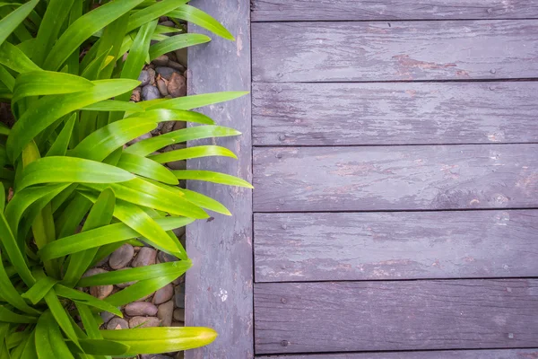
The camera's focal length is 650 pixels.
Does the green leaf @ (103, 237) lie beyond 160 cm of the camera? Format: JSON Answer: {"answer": false}
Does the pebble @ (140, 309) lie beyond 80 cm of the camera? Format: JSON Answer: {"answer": true}
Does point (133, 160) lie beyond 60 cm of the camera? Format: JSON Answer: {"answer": true}
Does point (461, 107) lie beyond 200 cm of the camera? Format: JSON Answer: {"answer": false}
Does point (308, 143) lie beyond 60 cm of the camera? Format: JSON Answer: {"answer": true}
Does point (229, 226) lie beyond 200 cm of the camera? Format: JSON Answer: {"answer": false}
